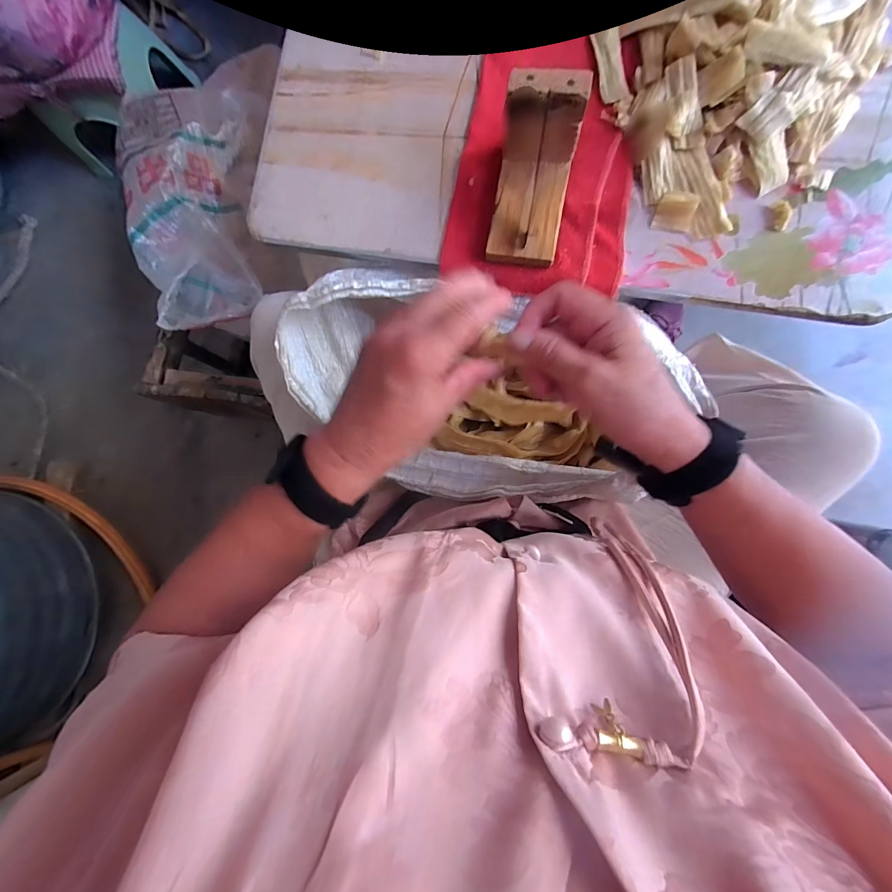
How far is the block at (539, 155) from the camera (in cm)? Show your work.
Edge pixels: (552, 69), (525, 265)
Physical size ≈ 16.2 cm
Size in the image = √((552 - 525)² + (265 - 69)²) = 198 px
Focal length ≈ 380 px
Distance = focal length · physical size / size in the image = 380 · 16.2 / 198 = 31.1 cm
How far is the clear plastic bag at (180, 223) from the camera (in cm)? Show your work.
Edge pixels: (179, 90), (197, 328)
Physical size ≈ 32.1 cm
Size in the image = √((197 - 179)² + (328 - 90)²) = 239 px
Distance = focal length · physical size / size in the image = 380 · 32.1 / 239 = 51.0 cm
